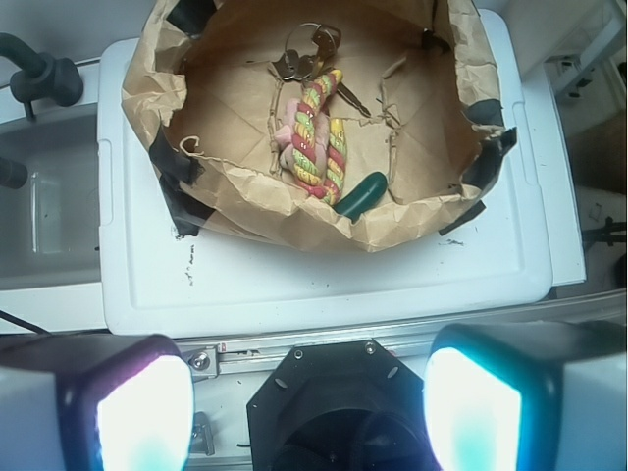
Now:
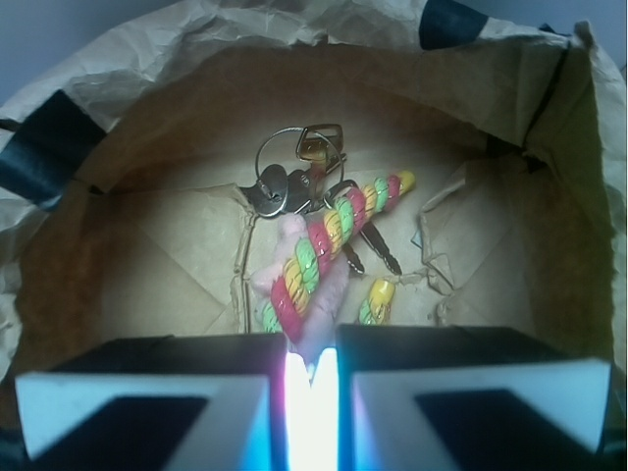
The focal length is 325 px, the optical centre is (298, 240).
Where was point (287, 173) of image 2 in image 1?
[299, 56]
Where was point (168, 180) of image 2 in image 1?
[224, 60]
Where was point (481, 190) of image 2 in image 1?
[418, 69]
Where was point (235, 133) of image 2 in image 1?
[269, 30]
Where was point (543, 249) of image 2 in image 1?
[452, 101]
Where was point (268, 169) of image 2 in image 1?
[289, 51]
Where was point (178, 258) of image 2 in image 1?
[233, 107]
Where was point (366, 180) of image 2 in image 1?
[349, 62]
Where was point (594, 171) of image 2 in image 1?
[449, 24]
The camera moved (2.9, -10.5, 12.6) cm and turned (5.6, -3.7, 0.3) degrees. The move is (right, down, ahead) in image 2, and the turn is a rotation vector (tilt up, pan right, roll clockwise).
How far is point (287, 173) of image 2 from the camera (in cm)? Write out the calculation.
In image 1: (299, 56)
Lens distortion: small
With the camera's turn undone = (299, 56) rotated by (-5.6, 3.7, -0.3) degrees = (319, 95)
Shift in y = 95 - 173 = -78 px
Pixels from centre = 95 - 240 = -145 px
Depth = (focal length × move down - pixels from centre × move ahead) / shift = (325 × (-10.5) - (-145) × 12.6) / (-78) = (-3412.5 - (-1827)) / (-78) = -1585.5 / (-78) = 20.3 cm
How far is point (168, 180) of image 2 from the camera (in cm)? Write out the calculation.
In image 1: (224, 60)
Lens distortion: small
With the camera's turn undone = (224, 60) rotated by (-5.6, 3.7, -0.3) degrees = (248, 102)
Shift in x = 248 - 168 = 80 px
Pixels from centre = 248 - 298 = -50 px
Depth = (focal length × move right - pixels from centre × move ahead) / shift = (325 × 2.9 - (-50) × 12.6) / 80 = (942.5 - (-630)) / 80 = 1572.5 / 80 = 19.7 cm
